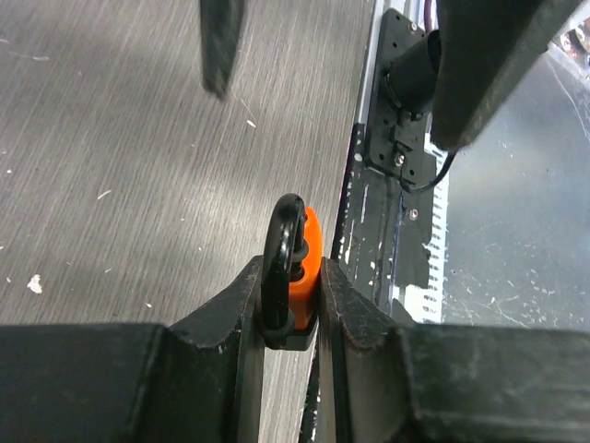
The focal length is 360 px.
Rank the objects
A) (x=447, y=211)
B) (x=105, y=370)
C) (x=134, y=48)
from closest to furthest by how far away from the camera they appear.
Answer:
(x=105, y=370)
(x=134, y=48)
(x=447, y=211)

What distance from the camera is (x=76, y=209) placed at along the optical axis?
0.725 ft

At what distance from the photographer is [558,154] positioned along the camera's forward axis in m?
0.538

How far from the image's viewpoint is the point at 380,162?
0.345 metres

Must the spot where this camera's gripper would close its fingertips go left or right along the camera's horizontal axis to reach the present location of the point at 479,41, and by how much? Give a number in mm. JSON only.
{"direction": "right", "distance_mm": 53}

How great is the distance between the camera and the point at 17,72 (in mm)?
221

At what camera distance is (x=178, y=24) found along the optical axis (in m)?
0.280

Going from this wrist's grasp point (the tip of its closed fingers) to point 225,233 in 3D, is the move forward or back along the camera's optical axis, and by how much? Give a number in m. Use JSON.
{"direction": "forward", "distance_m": 0.115}

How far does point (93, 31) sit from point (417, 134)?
30.0cm

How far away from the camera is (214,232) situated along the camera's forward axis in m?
0.261

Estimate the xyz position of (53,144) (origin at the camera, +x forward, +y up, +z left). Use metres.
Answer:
(0.222, 0.049, 0.150)

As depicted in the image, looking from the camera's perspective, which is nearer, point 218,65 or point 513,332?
point 513,332

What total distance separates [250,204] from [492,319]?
11.60 inches

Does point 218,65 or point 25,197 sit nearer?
point 218,65

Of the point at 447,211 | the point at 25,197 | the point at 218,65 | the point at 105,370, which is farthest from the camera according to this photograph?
the point at 447,211

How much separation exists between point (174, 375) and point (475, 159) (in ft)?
1.510

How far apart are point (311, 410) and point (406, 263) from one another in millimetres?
156

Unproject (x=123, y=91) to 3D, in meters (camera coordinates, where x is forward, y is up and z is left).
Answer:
(0.249, 0.091, 0.120)

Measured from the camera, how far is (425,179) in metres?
0.376

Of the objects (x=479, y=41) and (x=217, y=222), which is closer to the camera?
(x=479, y=41)

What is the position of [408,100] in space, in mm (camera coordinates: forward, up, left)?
(356, 121, -112)

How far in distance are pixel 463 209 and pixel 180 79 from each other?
1.043 feet

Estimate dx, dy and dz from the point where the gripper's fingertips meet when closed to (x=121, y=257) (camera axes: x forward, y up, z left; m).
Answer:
(0.079, -0.005, 0.108)

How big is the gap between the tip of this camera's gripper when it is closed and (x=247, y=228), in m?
0.130

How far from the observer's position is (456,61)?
4.17 inches

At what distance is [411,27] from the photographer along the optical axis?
408 millimetres
